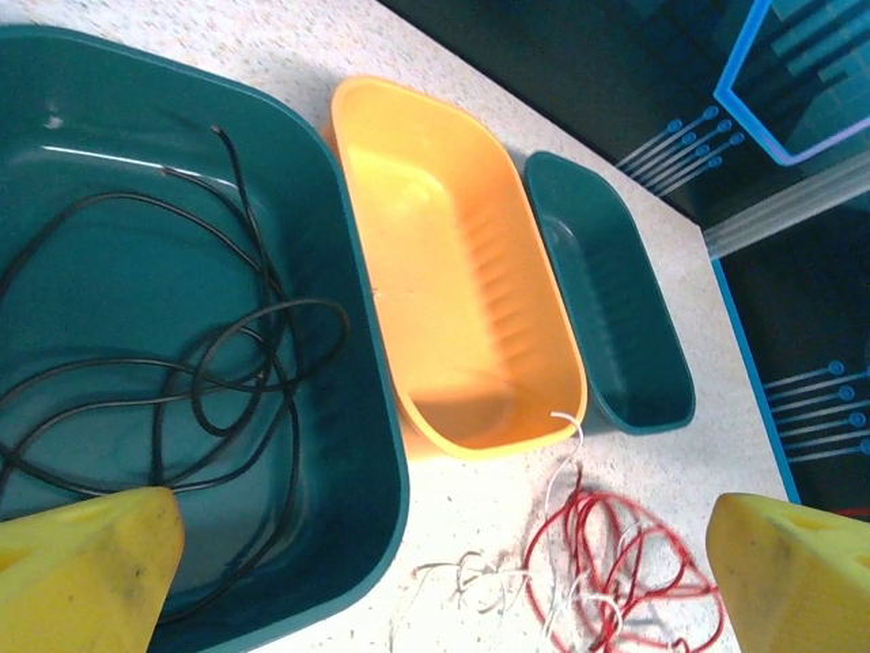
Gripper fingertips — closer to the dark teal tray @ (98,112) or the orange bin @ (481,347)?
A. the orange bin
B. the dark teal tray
B
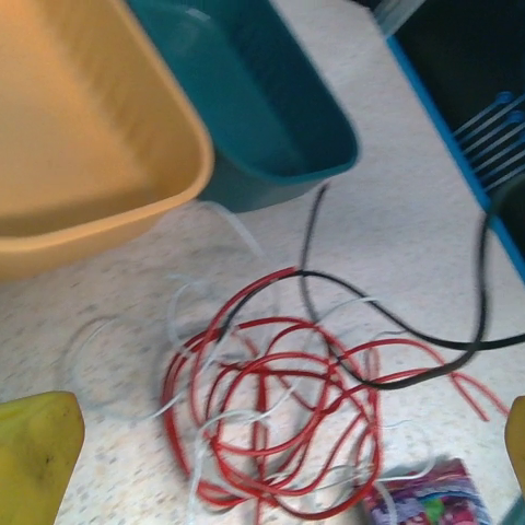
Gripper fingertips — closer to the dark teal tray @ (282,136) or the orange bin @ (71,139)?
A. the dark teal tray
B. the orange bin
B
